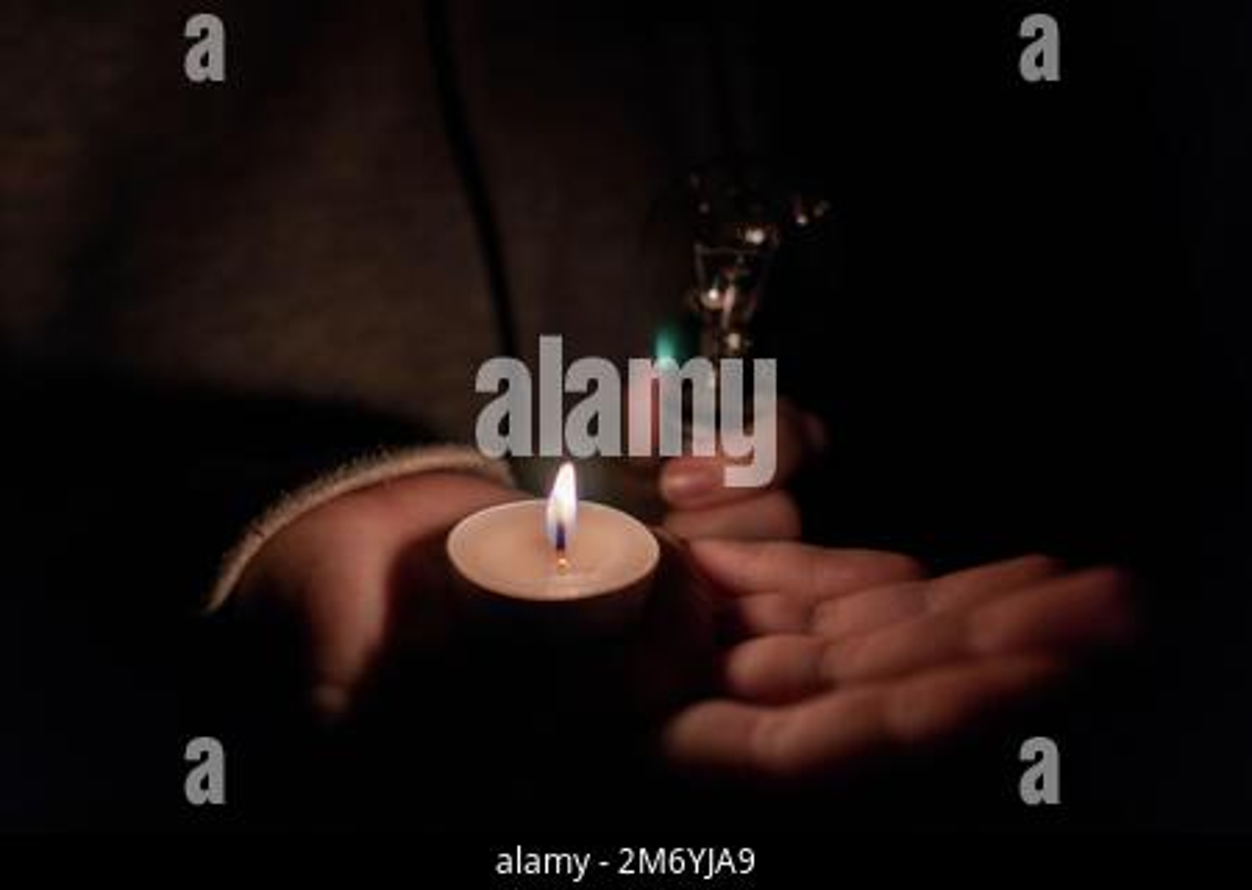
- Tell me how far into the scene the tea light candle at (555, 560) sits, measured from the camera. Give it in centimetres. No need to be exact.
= 32
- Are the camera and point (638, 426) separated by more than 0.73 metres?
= no
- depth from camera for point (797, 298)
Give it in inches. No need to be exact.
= 17
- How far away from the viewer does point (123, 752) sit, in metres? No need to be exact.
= 0.37
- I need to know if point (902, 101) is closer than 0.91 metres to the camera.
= yes
